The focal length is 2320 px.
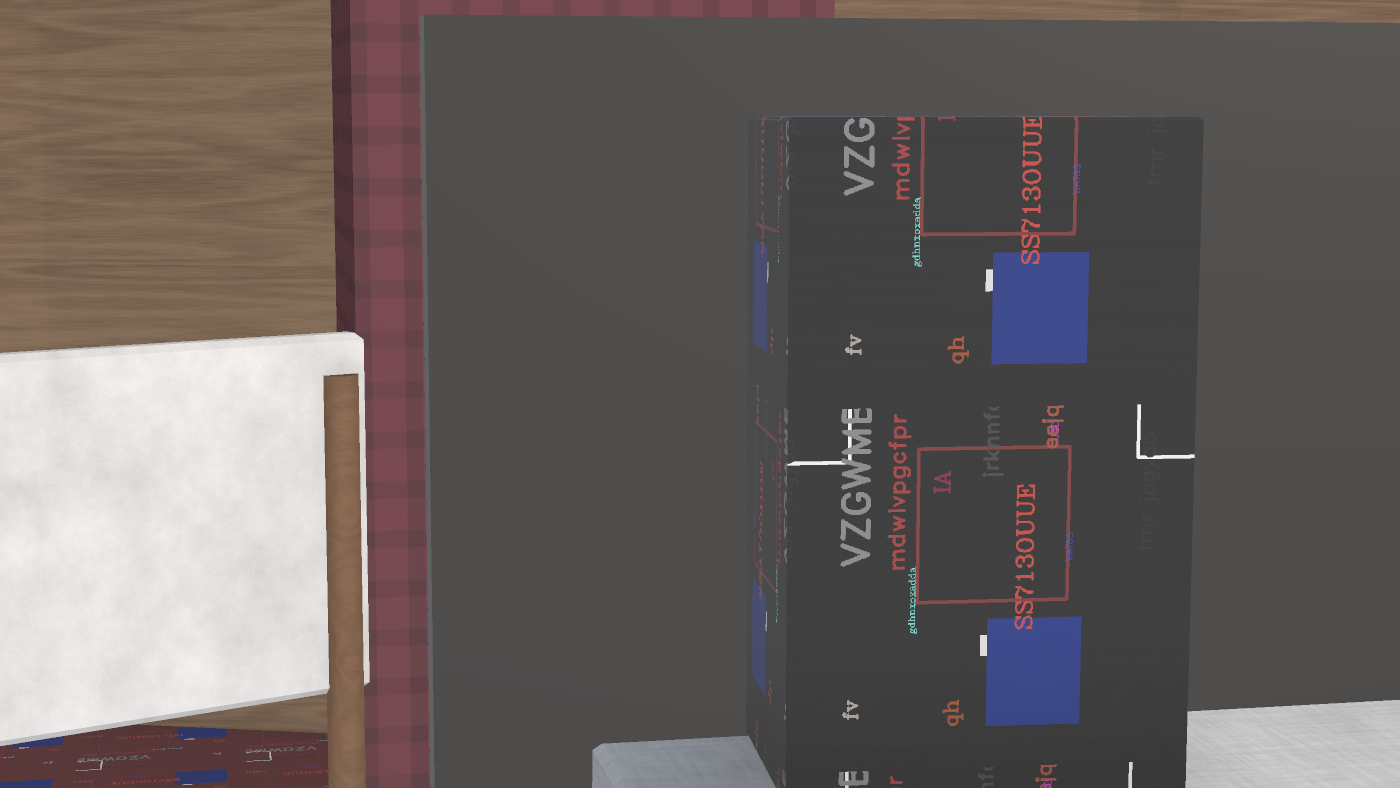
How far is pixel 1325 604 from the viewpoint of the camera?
977mm

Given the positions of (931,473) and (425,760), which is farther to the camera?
(425,760)

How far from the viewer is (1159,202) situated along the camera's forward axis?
0.51 m

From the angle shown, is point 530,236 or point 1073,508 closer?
point 1073,508

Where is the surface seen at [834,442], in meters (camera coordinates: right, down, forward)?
(0.029, 0.011, 0.508)

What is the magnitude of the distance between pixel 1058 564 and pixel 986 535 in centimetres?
1.8

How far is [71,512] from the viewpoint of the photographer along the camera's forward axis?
1617 mm

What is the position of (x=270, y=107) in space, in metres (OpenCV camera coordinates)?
(-0.682, -0.455, 3.682)

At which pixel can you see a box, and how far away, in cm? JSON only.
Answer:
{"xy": [971, 449], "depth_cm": 51.2}

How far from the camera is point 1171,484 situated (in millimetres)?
519

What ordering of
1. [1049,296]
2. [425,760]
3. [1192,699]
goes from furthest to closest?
[425,760] > [1192,699] > [1049,296]

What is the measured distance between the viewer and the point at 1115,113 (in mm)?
932

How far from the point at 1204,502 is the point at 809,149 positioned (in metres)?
0.51

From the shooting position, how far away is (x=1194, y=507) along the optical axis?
0.96m

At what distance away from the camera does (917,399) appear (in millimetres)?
509

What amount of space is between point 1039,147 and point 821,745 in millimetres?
140

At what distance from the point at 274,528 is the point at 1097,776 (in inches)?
49.24

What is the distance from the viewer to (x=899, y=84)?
0.91 metres
